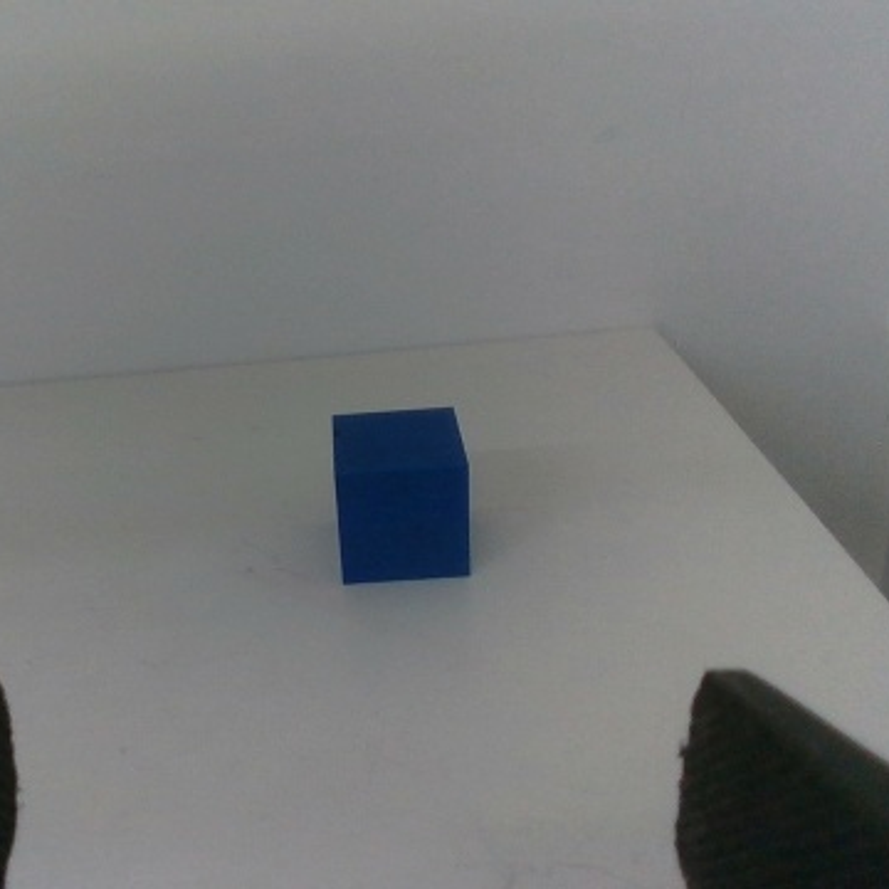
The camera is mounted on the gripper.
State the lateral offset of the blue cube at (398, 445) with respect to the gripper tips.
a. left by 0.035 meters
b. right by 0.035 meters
b.
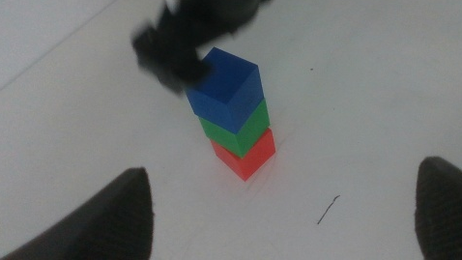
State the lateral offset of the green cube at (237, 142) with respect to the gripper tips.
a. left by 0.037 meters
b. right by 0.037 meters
a.
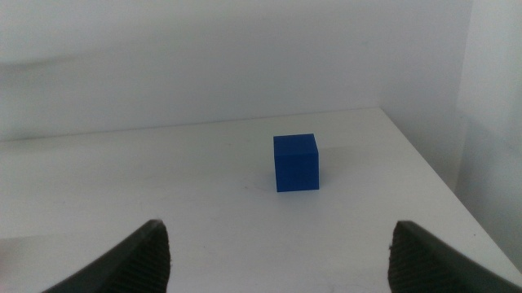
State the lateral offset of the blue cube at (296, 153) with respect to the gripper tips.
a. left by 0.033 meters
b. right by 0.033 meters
b.
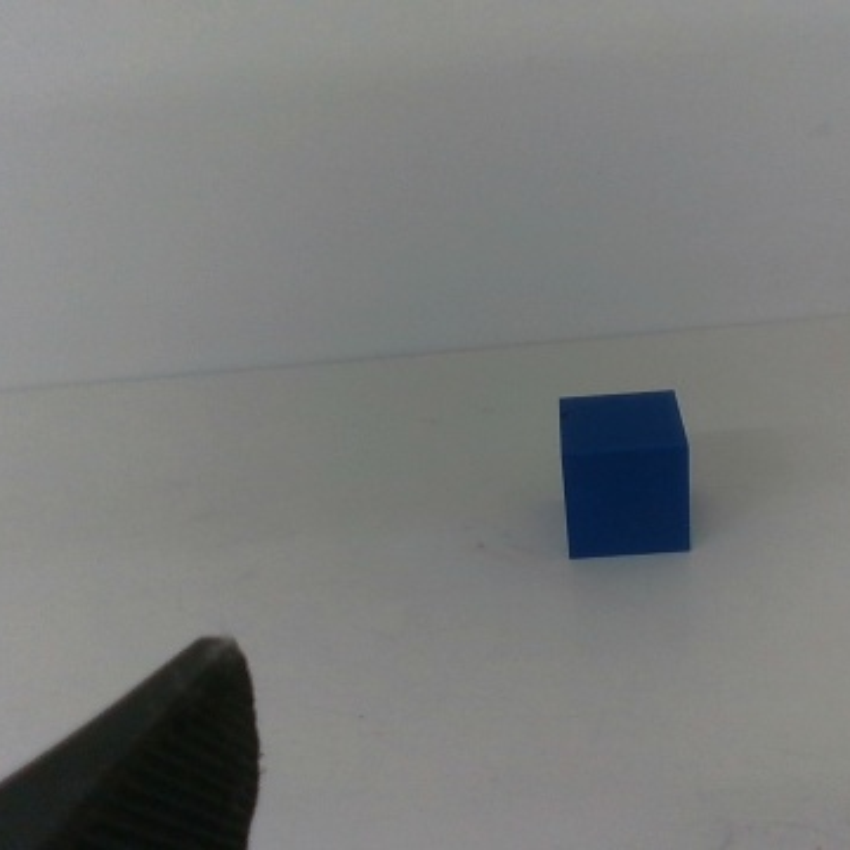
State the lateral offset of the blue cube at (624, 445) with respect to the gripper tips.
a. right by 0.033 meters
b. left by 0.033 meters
a.
